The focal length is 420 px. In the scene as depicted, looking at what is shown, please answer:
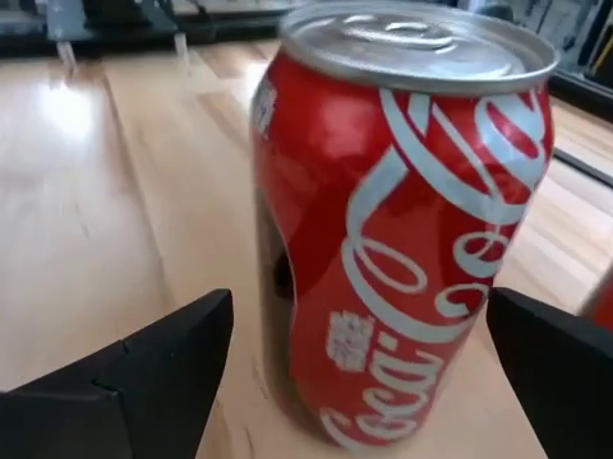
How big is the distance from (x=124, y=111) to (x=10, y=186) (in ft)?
0.363

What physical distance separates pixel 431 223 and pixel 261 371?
0.104 m

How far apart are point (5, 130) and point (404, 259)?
0.315 metres

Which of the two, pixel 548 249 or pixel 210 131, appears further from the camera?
pixel 210 131

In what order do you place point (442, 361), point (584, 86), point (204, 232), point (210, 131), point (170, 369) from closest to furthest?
point (170, 369) → point (442, 361) → point (204, 232) → point (210, 131) → point (584, 86)

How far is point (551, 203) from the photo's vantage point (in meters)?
0.257

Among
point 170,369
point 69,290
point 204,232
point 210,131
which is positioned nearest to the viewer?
point 170,369

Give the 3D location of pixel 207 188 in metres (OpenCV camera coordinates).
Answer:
(-0.059, -0.025, 0.250)

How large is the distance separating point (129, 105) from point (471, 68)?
12.47 inches

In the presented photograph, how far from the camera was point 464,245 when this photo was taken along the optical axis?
84 mm

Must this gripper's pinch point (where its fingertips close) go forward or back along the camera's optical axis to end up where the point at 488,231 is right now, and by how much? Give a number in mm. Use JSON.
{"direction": "back", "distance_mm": 25}

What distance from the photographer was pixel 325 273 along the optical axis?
95mm

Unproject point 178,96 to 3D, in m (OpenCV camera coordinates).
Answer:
(-0.108, -0.113, 0.352)

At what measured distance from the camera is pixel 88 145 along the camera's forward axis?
0.921ft

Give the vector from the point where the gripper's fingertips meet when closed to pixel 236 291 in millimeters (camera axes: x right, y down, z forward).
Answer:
(-47, 9, 80)

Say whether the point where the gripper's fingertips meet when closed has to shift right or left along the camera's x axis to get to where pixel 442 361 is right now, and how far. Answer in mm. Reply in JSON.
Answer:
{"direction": "right", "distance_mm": 21}

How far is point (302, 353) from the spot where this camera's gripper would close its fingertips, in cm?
2.6

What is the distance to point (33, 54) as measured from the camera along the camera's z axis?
0.395 meters

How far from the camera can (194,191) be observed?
0.247 meters

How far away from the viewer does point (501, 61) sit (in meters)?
0.083

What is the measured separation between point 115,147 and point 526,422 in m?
0.280

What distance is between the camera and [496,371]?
162 millimetres

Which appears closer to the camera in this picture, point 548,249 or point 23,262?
point 23,262

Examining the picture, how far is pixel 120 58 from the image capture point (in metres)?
0.414

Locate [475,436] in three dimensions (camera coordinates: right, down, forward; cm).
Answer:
(6.0, 7.4, 14.1)

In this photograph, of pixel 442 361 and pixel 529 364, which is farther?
pixel 442 361

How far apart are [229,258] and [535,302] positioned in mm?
146
